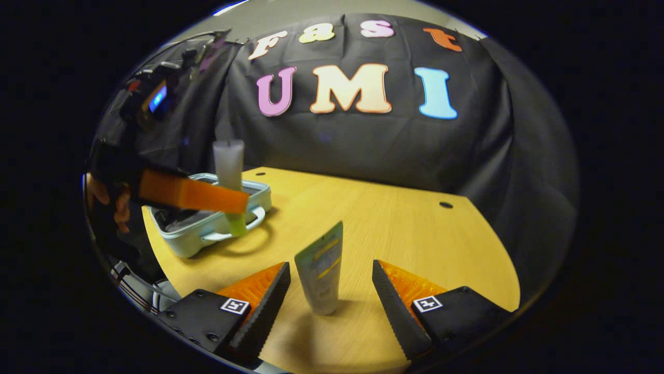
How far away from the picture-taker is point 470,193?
61.4cm

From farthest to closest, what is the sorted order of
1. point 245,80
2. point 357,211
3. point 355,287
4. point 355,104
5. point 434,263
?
point 245,80
point 355,104
point 357,211
point 434,263
point 355,287

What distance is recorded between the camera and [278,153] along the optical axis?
35.82 inches

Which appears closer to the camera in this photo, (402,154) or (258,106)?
(402,154)

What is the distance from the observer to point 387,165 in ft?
2.387

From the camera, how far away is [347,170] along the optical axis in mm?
809

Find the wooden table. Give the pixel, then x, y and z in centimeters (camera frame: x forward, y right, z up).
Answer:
[415, 234], at (37.5, 21.2, -12.4)

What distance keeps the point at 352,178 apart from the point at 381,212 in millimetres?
361

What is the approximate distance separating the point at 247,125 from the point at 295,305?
1.113m

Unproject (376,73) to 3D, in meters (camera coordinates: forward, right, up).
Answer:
(0.569, 0.205, 0.625)

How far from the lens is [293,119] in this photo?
0.790 m

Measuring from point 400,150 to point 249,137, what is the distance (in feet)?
2.974

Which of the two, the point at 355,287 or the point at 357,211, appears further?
the point at 357,211

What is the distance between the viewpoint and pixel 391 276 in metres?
0.109

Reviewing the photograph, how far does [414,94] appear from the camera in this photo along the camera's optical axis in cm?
55.1

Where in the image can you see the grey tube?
(229, 161)

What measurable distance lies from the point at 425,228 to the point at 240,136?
46.63 inches

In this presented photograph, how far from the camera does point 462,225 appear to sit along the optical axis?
0.392 metres

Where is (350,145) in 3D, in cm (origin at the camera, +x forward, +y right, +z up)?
(74.8, 8.3, 24.2)
